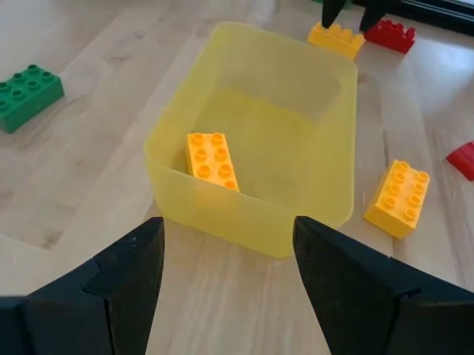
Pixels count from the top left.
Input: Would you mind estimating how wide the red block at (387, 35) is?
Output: 1.2 inches
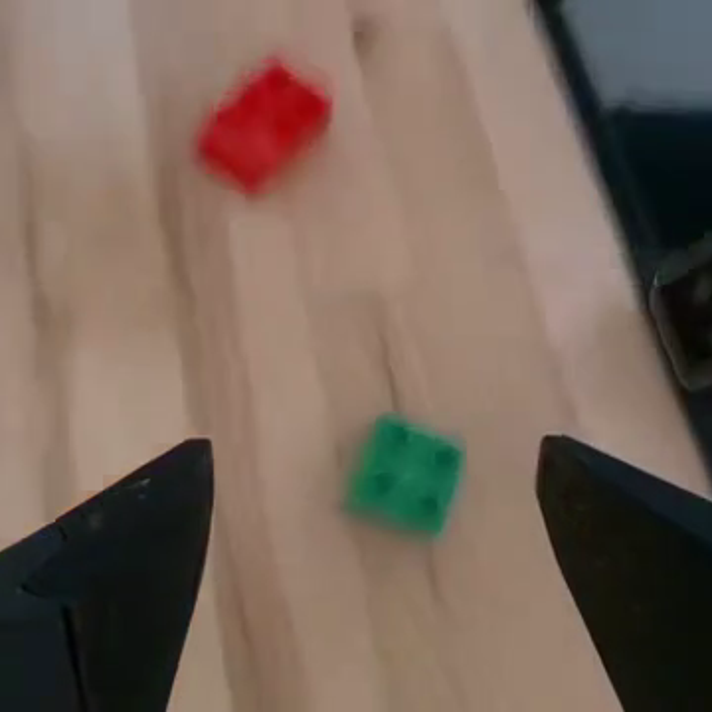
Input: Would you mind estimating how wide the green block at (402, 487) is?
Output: 1.2 inches
